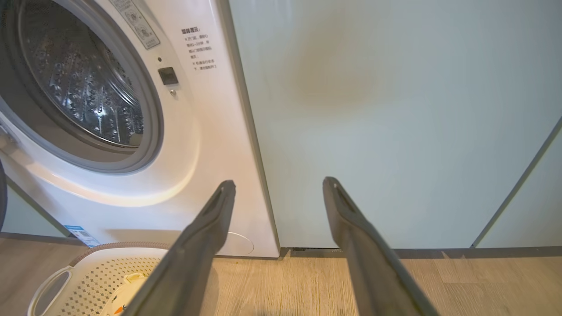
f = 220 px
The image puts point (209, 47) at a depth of 9.7 inches.
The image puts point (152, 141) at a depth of 14.4 inches.
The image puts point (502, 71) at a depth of 9.3 inches.
